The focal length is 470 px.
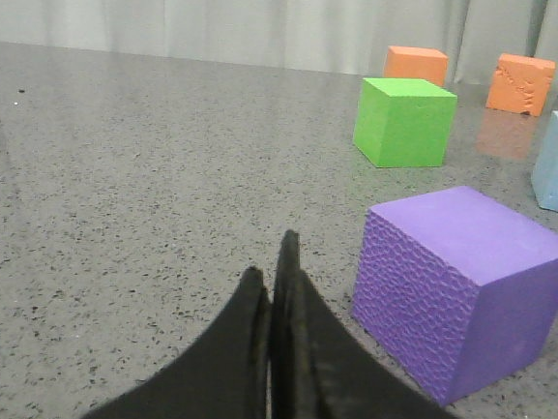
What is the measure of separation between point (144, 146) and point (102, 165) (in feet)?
0.165

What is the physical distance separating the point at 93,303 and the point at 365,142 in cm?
27.3

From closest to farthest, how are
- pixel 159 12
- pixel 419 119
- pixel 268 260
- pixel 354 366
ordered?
pixel 354 366 < pixel 268 260 < pixel 419 119 < pixel 159 12

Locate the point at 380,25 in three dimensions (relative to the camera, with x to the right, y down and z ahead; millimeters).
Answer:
(149, -270, 691)

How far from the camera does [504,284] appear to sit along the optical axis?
0.167 m

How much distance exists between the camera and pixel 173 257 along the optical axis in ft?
0.858

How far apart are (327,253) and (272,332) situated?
0.541ft

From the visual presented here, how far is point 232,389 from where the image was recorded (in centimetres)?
6.7

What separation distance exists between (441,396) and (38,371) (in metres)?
0.157

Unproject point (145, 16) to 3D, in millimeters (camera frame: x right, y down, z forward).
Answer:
(-199, -288, 706)

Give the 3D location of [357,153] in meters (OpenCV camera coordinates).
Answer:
(0.071, -0.051, 0.425)

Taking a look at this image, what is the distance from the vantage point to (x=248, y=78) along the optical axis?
64.4 centimetres

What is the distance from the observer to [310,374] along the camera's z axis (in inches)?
2.92

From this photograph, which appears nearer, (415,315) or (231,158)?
(415,315)

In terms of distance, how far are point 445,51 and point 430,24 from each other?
0.046 metres

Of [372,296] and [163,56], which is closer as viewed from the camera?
[372,296]

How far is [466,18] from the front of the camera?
2.213 ft

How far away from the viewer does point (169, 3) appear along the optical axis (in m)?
0.695

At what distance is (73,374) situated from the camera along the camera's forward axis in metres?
0.188

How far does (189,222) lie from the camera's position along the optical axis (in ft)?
0.971

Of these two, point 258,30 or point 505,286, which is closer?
point 505,286

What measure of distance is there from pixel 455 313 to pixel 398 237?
34 millimetres

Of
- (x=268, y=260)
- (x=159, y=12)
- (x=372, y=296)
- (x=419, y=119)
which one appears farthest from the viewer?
(x=159, y=12)
